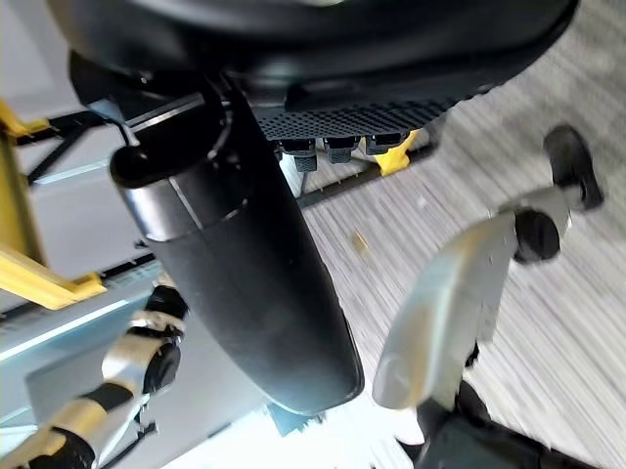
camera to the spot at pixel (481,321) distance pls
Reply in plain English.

34.5 cm or so.

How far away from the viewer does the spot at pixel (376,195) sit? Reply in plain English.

123.2 cm or so.

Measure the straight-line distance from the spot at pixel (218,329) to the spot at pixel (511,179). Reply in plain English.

approx 85.3 cm

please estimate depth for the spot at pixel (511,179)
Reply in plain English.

Roughly 73.6 cm.

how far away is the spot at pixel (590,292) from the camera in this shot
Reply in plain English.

Looks like 68.5 cm.

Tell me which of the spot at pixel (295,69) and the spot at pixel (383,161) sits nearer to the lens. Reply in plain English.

The spot at pixel (295,69), I think.

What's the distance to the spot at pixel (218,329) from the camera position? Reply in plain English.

Approximately 8.3 cm.

